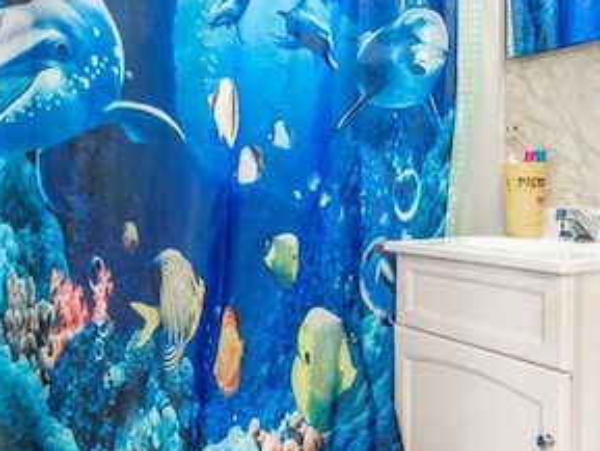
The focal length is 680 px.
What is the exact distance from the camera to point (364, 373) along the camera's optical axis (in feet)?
4.93

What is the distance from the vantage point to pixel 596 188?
1507 millimetres

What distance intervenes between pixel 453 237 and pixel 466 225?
0.06 meters

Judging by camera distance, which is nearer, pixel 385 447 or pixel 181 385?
pixel 181 385

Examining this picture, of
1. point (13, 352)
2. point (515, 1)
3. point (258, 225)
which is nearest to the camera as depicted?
point (13, 352)

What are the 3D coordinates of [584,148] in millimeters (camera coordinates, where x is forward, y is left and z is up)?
(1538, -654, 176)

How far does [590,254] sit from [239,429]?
2.44 feet

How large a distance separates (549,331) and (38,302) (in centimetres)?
85

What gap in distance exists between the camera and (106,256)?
1.20 meters

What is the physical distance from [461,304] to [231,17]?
714 millimetres

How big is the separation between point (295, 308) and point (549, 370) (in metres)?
0.52

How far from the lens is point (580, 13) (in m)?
1.51

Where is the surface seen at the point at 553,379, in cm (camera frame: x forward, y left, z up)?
(112, -42, -25)

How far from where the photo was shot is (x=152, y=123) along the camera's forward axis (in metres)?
1.24

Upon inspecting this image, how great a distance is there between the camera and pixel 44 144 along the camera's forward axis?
3.79 feet

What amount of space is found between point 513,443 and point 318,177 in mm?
634

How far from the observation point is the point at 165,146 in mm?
1247

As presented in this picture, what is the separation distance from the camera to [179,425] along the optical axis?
1.27m

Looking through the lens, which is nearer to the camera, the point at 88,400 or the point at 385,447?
the point at 88,400

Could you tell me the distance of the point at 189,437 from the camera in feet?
4.25

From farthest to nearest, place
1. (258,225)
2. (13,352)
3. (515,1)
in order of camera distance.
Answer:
(515,1)
(258,225)
(13,352)

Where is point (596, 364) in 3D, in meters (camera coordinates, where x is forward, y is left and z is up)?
(1.12, -0.50, -0.23)
